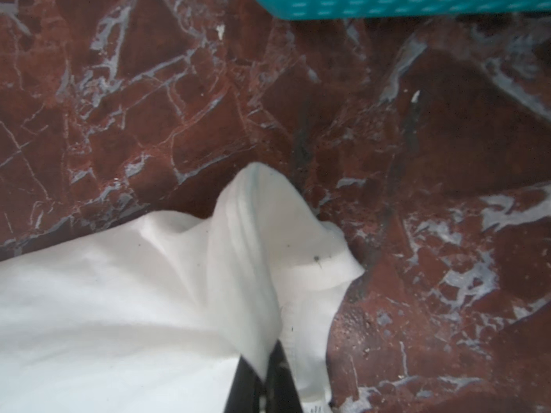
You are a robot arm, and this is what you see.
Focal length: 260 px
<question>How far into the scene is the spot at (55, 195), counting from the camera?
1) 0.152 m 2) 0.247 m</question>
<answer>1)</answer>
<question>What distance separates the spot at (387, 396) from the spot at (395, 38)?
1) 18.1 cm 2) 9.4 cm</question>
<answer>1)</answer>
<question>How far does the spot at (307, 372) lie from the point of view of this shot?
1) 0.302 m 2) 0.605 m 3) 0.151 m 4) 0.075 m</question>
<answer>3)</answer>
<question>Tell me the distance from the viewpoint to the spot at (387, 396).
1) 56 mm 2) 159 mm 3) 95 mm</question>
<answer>2)</answer>
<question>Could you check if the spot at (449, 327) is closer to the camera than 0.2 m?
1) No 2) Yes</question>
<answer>2)</answer>
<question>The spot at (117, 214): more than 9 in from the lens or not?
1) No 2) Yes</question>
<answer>1)</answer>
